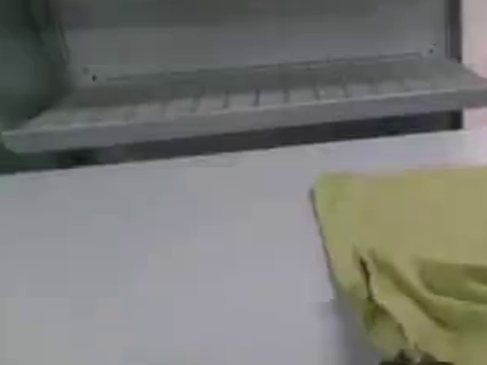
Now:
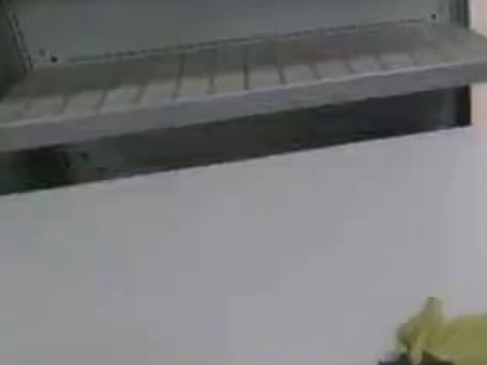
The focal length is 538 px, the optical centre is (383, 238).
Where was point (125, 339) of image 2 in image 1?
[129, 252]
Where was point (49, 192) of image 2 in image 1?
[84, 168]
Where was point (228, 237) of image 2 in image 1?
[211, 199]
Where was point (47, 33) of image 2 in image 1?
[91, 56]
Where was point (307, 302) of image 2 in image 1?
[256, 236]
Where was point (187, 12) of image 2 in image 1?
[211, 41]
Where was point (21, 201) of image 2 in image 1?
[63, 174]
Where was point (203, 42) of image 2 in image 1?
[224, 68]
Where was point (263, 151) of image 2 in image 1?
hidden
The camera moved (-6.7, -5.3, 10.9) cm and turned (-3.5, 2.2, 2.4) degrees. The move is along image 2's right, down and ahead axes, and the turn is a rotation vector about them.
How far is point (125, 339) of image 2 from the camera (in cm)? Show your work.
In image 1: (129, 252)
Lens distortion: small
With the camera's turn undone = (129, 252) rotated by (3.5, -2.2, -2.4) degrees = (103, 230)
Shift in y = 230 − 339 = -109 px
Pixels from centre = 230 − 238 = -8 px
Depth = (focal length × move down − pixels from centre × move ahead) ÷ shift = (538 × (-5.3) − (-8) × 10.9) ÷ (-109) = (-2851.4 − (-87.2)) ÷ (-109) = -2764.2 ÷ (-109) = 25.4 cm
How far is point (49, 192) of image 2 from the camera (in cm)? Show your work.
In image 1: (84, 168)
Lens distortion: small
With the camera's turn undone = (84, 168) rotated by (3.5, -2.2, -2.4) degrees = (50, 146)
Shift in y = 146 − 192 = -46 px
Pixels from centre = 146 − 238 = -92 px
Depth = (focal length × move down − pixels from centre × move ahead) ÷ shift = (538 × (-5.3) − (-92) × 10.9) ÷ (-46) = (-2851.4 − (-1002.8)) ÷ (-46) = -1848.6 ÷ (-46) = 40.2 cm
